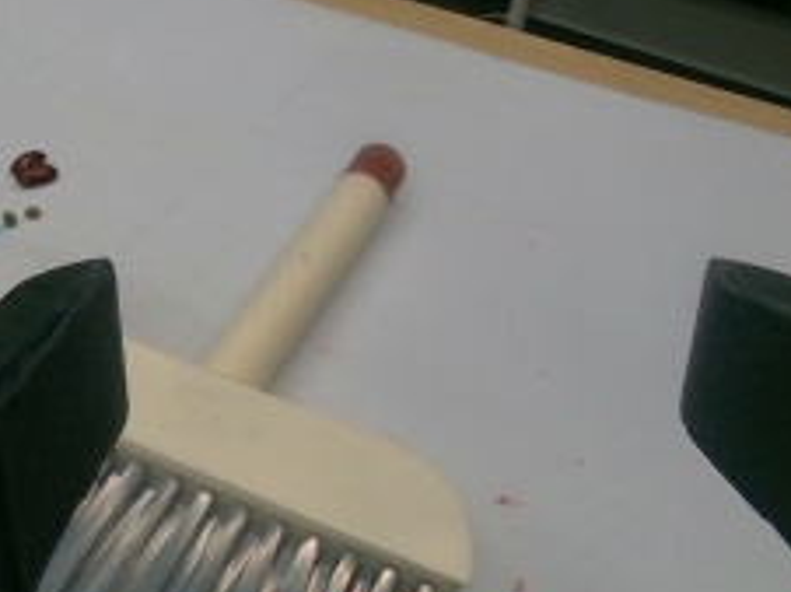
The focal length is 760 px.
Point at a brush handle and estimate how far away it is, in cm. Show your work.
Position in the image: (313, 264)
Edges: (286, 249), (338, 285)
Size in pixels = sqrt((338 - 286)^2 + (285 - 249)^2) = 63 px
Actual size ≈ 2.2 cm
Distance from the camera = focal length * actual size / size in pixels = 760 * 2.2 / 63 = 26.5 cm
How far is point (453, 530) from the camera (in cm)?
18.0
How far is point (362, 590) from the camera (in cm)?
17.2
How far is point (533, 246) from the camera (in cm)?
30.9
